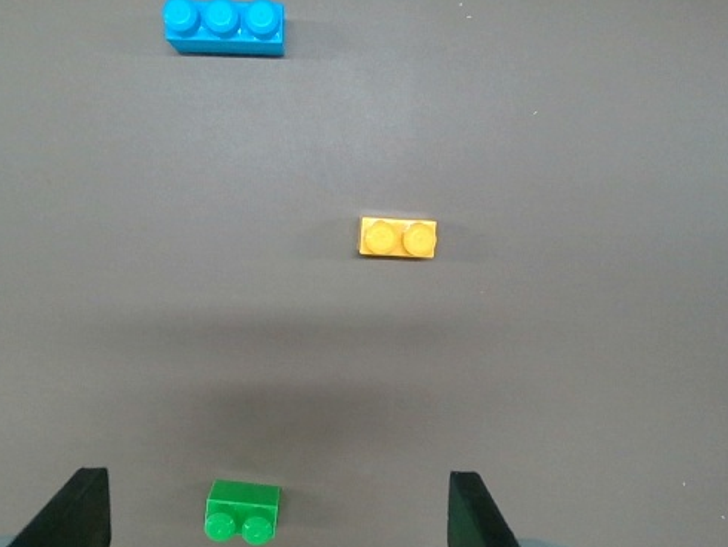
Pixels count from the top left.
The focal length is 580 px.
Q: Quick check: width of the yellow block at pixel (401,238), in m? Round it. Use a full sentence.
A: The width of the yellow block at pixel (401,238) is 0.03 m.
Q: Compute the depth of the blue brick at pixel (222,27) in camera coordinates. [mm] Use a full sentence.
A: The camera sees the blue brick at pixel (222,27) at a depth of 451 mm.
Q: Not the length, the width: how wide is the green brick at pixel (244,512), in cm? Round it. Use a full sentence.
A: A grasp on the green brick at pixel (244,512) requires a jaw opening of about 6 cm.
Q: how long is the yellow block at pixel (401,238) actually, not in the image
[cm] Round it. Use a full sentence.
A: End to end, the yellow block at pixel (401,238) spans about 6 cm.
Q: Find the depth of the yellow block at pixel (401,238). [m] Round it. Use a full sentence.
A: The yellow block at pixel (401,238) is at a depth of 0.48 m.
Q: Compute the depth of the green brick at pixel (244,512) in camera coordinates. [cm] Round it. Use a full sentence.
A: The distance between the lens and the green brick at pixel (244,512) is 50 cm.
